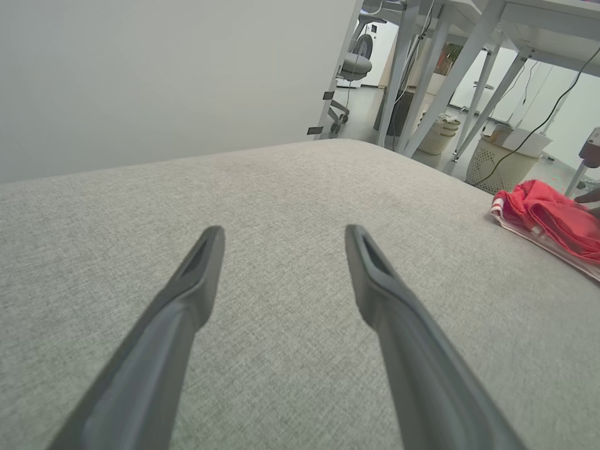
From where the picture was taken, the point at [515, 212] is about 366 millimetres away.
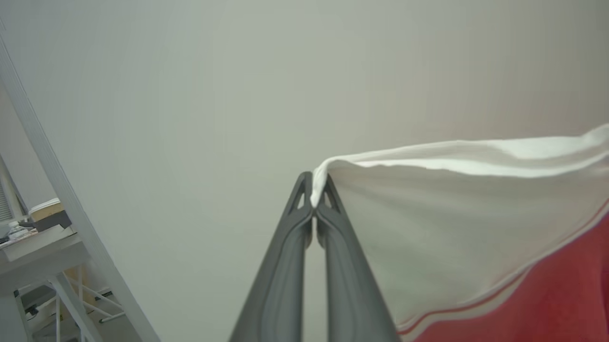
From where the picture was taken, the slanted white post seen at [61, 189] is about 261 millimetres away.
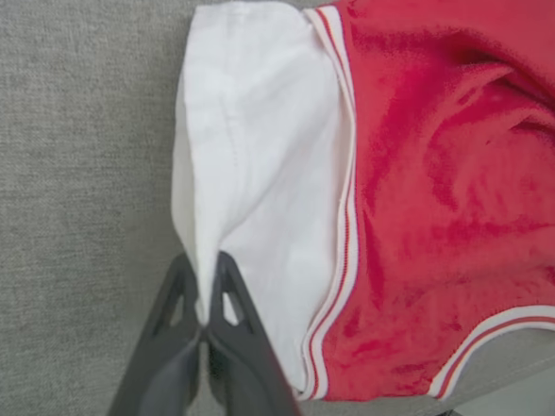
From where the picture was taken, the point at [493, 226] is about 259 millimetres away.
